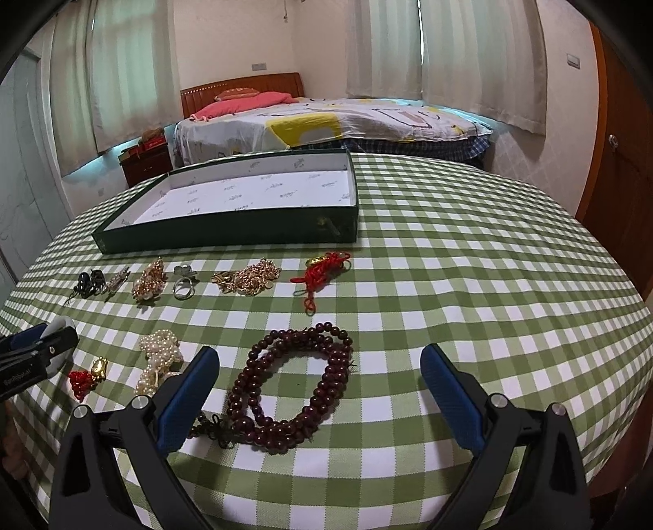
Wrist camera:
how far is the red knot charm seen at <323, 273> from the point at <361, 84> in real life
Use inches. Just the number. 86.8
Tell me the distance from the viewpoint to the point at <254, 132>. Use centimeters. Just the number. 56.5
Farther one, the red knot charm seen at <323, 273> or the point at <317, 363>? red knot charm seen at <323, 273>
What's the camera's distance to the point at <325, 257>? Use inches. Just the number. 7.2
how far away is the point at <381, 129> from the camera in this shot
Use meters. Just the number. 0.697
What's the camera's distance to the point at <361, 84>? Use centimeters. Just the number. 160.1
